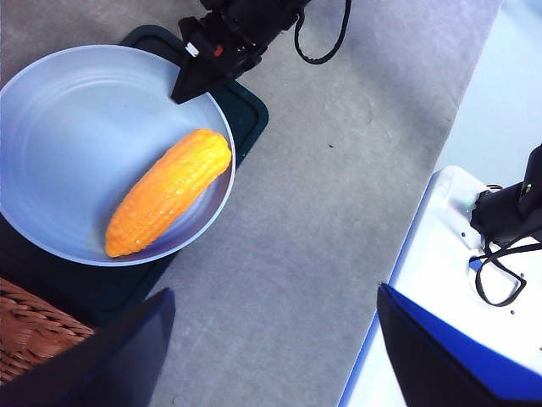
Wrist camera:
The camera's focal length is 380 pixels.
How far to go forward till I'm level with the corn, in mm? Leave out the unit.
199
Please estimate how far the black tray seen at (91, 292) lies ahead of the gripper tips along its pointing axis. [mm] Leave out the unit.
172
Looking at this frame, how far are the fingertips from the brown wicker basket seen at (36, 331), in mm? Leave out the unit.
228
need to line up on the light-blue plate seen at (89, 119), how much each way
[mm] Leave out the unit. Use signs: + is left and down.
[+174, -19]
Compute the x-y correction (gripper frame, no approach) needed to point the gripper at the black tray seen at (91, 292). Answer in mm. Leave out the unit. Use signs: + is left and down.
[+157, +112]
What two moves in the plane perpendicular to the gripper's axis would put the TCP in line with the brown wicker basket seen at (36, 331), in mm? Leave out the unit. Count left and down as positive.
[+167, +105]
